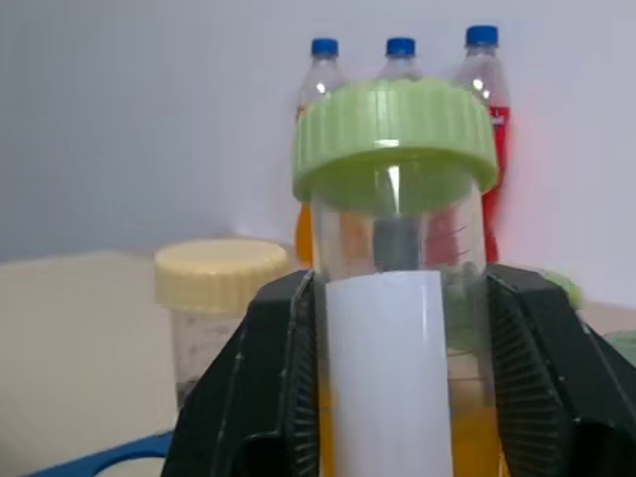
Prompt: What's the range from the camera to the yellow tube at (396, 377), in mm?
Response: 78 millimetres

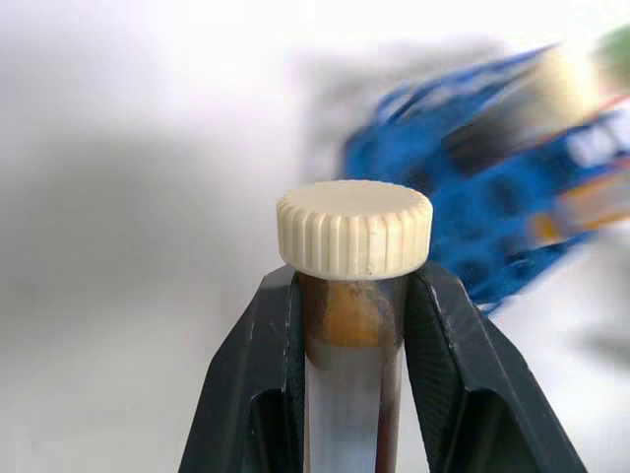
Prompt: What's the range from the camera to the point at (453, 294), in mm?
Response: 75 millimetres

